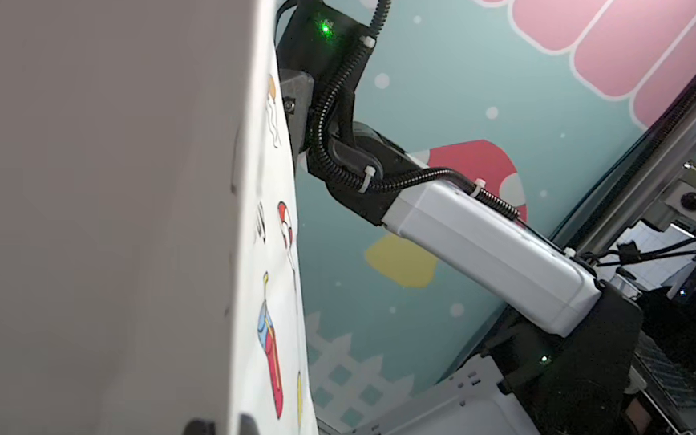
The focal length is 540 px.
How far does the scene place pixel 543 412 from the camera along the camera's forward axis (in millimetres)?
521

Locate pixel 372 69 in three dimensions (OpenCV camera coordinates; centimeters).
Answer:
(2.8, -18.7, 73.2)

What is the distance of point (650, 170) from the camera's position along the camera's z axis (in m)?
0.815

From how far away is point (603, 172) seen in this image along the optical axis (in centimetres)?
83.6

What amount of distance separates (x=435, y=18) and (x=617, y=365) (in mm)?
416

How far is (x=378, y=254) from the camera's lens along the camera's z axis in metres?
0.837

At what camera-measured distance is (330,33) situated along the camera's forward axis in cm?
41.6

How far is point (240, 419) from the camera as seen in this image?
9.2cm

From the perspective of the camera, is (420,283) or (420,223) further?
(420,283)

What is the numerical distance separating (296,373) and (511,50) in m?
0.643

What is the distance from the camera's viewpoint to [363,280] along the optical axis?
84.8 centimetres

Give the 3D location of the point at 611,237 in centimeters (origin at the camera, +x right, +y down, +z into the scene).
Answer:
(33.3, 1.7, 83.8)

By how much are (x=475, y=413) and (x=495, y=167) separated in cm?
36.5

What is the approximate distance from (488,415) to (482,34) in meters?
0.435

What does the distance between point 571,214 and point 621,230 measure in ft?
0.191

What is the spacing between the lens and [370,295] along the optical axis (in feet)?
2.818

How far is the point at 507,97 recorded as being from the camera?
0.775 m

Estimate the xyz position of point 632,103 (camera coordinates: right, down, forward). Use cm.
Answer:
(35.5, -14.6, 80.8)

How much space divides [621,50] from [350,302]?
0.475 m
